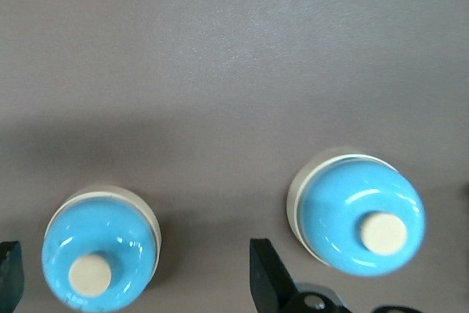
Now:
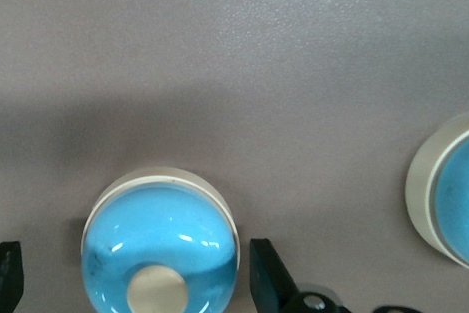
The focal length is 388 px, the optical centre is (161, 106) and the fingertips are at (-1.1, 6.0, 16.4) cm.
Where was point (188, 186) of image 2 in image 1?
[121, 200]
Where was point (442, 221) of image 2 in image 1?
[305, 229]
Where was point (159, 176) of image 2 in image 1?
[102, 192]
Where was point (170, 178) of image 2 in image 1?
[110, 193]
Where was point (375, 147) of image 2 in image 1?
[264, 173]
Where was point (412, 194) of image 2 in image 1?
[289, 209]
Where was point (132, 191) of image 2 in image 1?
[81, 202]
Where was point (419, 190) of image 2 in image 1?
[291, 206]
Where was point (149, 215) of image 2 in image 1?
[91, 220]
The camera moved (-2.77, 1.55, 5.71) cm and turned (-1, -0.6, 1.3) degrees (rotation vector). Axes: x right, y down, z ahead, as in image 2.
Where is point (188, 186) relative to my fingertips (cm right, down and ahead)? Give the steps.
Same point in image 1: (121, 200)
Lens distortion: small
Corrected for the turn = (121, 200) rotated by (1, 0.6, -1.3) degrees = (127, 194)
Parallax in x = 127 − 188 = -61 px
Pixels from centre = 127 − 161 = -34 px
Depth = (focal length × move right − pixels from centre × move ahead) / parallax = (388 × (-2.77) − (-34) × 5.71) / (-61) = (-1074.76 − (-194.14)) / (-61) = -880.62 / (-61) = 14.4 cm
Right of the camera = (x − centre x) × depth / focal length = (188 − 161) × 14.4 / 388 = 1.0 cm
Down from the camera = (y − centre y) × depth / focal length = (186 − 106) × 14.4 / 388 = 3.0 cm
From the fingertips = (right, down, depth) − fingertips = (1.0, 3.0, 14.4) − (-1.1, 6.0, 16.4) = (2.1, -3.0, -2.0) cm
Between the fingers? no
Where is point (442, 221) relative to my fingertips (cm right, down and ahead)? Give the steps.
Same point in image 1: (305, 229)
Lens distortion: small
Corrected for the turn = (305, 229) rotated by (1, 0.6, -1.3) degrees = (312, 219)
Parallax in x = 312 − 442 = -130 px
Pixels from centre = 312 − 161 = 151 px
Depth = (focal length × move right − pixels from centre × move ahead) / parallax = (388 × (-2.77) − 151 × 5.71) / (-130) = (-1074.76 − 862.21) / (-130) = -1936.97 / (-130) = 14.9 cm
Right of the camera ≈ 11.0 cm
Down from the camera ≈ 4.4 cm
From the fingertips = (right, down, depth) − fingertips = (11.0, 4.4, 14.9) − (-1.1, 6.0, 16.4) = (12.1, -1.6, -1.5) cm
Between the fingers? no
